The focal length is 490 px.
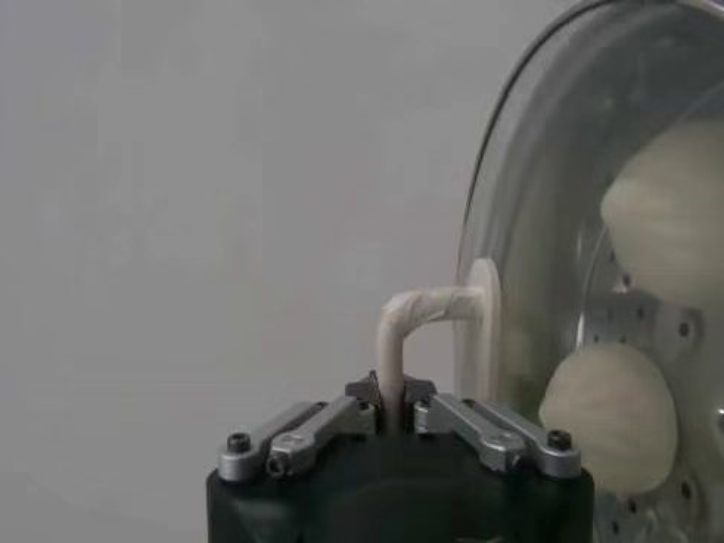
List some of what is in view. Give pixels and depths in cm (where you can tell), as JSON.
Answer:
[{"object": "perforated tray", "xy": [652, 317], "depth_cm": 24.8}, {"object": "round glass lid", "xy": [534, 236]}]

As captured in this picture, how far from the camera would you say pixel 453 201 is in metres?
0.480

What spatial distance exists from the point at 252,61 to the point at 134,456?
1.267ft

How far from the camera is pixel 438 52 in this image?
488mm

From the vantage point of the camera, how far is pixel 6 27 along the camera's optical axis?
1.420 ft

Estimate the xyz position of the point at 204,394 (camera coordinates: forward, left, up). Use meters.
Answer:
(0.445, 0.146, -0.113)

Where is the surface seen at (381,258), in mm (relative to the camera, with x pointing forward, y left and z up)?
(470, -18, 12)

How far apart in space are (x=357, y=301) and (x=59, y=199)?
0.287 metres

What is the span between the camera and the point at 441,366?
0.481 meters

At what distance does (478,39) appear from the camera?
1.614ft

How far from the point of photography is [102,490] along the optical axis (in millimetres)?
431

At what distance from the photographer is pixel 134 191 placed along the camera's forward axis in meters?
0.443

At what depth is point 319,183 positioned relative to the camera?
1.533 ft

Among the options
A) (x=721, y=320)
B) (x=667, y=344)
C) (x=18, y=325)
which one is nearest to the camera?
(x=721, y=320)

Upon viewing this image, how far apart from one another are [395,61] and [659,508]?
1.391 feet

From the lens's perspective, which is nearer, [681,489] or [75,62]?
[681,489]

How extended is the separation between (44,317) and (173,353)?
117 mm

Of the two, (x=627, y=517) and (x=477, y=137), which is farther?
(x=477, y=137)
